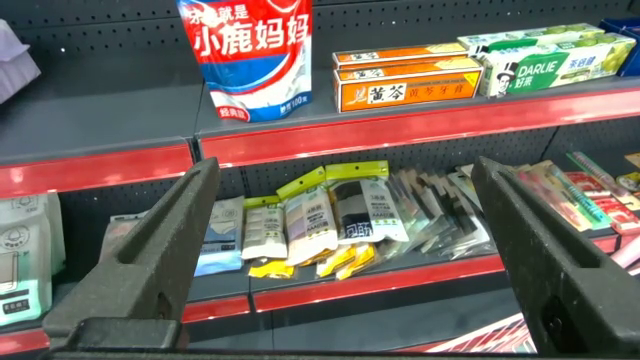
Is the distance from the camera to point [510, 148] greater than the distance to point [523, 52]? True or false? true
How much farther into the scene does point [379, 18] lie than point [575, 111], in inches? Leave out the unit. 5.9
What is the distance between the camera and point [620, 173], in inches? Leave out the unit. 39.5
